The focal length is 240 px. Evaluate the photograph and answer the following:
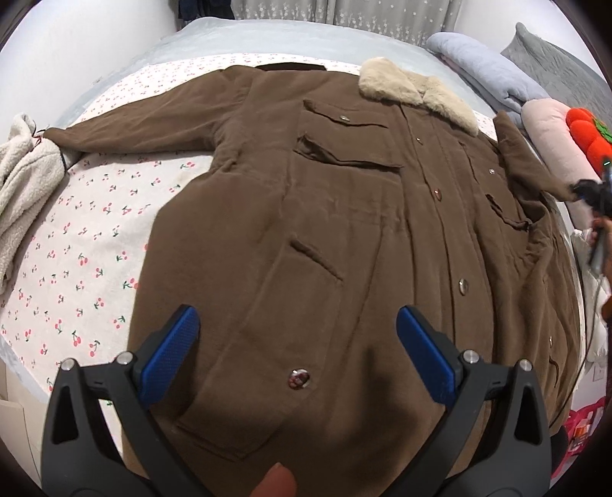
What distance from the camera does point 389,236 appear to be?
0.619 ft

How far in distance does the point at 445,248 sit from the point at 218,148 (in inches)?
9.14

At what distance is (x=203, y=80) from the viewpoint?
29.8 centimetres

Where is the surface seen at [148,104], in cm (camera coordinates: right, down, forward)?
(-25.6, -23.9, 29.5)

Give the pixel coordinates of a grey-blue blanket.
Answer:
(486,72)

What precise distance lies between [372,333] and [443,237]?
0.119 metres

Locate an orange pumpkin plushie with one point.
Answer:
(589,133)

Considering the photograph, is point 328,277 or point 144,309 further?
point 328,277

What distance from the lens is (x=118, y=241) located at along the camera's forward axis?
19.2 cm

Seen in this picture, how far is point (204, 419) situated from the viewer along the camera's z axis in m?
0.100

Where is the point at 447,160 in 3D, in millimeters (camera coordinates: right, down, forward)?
(210, -114, 266)

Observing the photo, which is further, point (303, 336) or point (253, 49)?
point (253, 49)

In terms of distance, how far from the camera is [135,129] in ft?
0.825

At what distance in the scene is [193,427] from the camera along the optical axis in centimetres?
9.7

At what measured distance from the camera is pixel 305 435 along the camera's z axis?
0.378 ft

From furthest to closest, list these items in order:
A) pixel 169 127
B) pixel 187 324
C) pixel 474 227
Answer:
1. pixel 169 127
2. pixel 474 227
3. pixel 187 324

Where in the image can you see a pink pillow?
[554,145]

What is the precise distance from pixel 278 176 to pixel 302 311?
11.7 cm

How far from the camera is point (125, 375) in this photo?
5.2 cm

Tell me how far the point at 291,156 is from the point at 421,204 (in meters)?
0.140
